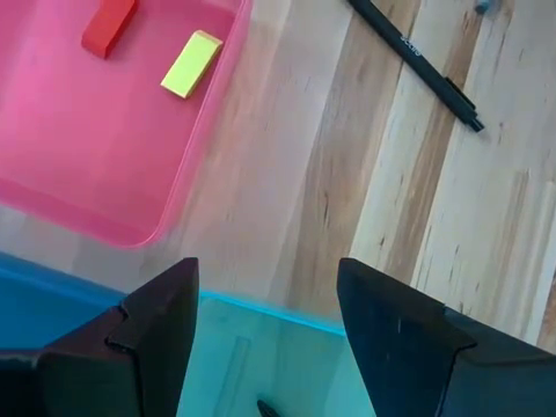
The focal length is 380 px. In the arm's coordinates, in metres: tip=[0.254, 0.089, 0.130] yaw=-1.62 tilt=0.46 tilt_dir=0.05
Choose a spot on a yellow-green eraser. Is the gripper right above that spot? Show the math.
Yellow-green eraser: at (200, 50)
Spot straight below the gripper: (268, 262)
Error right in the image ≈ -0.044 m
Error up in the image ≈ 0.147 m
Image right, in the arm's axes = (cos(yaw), sin(yaw)) = (cos(-1.62), sin(-1.62)) = (-0.049, -0.999)
Image up, in the arm's axes = (-sin(yaw), cos(yaw)) = (0.999, -0.049)
Move = error right × image right + error up × image up = -0.044 × (-0.049, -0.999) + 0.147 × (0.999, -0.049) = (0.149, 0.037) m
Target = tip + move = (0.254, 0.089) + (0.149, 0.037) = (0.403, 0.126) m
Length of the move = √(0.149² + 0.037²) = 0.154 m
Lined up (within 0.02 m)? 0.154 ≥ 0.02, so no
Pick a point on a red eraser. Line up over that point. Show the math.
Red eraser: at (103, 22)
Spot straight below the gripper: (268, 262)
Error right in the image ≈ -0.114 m
Error up in the image ≈ 0.170 m
Image right, in the arm's axes = (cos(yaw), sin(yaw)) = (cos(-1.62), sin(-1.62)) = (-0.049, -0.999)
Image up, in the arm's axes = (-sin(yaw), cos(yaw)) = (0.999, -0.049)
Move = error right × image right + error up × image up = -0.114 × (-0.049, -0.999) + 0.170 × (0.999, -0.049) = (0.175, 0.106) m
Target = tip + move = (0.254, 0.089) + (0.175, 0.106) = (0.429, 0.195) m
Length of the move = √(0.175² + 0.106²) = 0.205 m
Lined up before moving (within 0.02 m)? 0.205 ≥ 0.02, so no
